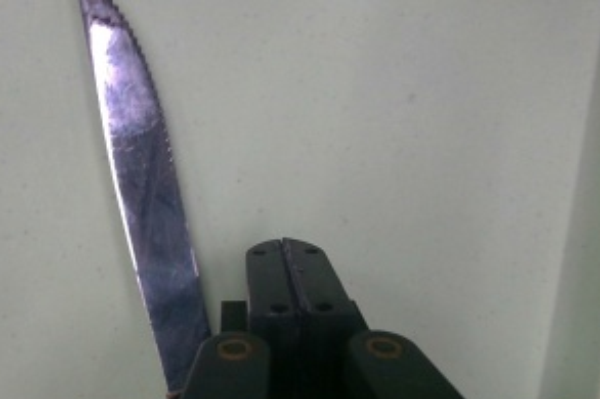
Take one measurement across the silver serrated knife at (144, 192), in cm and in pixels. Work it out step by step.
Physical size ≈ 1.5 cm
Endpoints: (119, 198), (177, 185)
Size in pixels = √((177 − 119)² + (198 − 185)²) = 59 px
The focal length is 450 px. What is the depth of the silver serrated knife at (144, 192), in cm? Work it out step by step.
Depth = focal length × physical size ÷ size in pixels = 450 × 1.5 ÷ 59 = 11.4 cm
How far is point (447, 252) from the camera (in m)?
0.130
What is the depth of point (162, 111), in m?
0.122
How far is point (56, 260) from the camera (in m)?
0.111
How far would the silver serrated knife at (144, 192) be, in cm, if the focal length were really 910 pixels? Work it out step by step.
Depth = focal length × physical size ÷ size in pixels = 910 × 1.5 ÷ 59 = 23.1 cm
